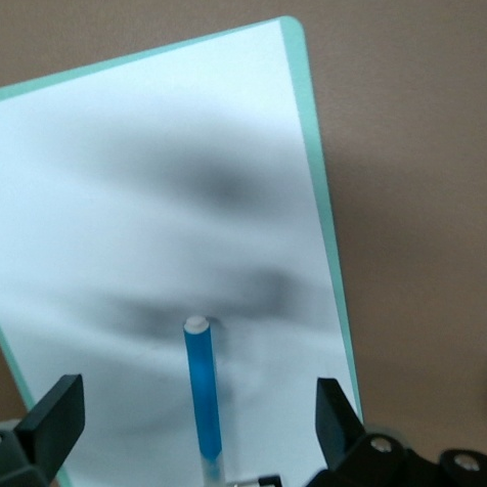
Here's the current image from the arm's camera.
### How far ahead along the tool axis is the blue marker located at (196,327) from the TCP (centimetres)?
7.5 cm.

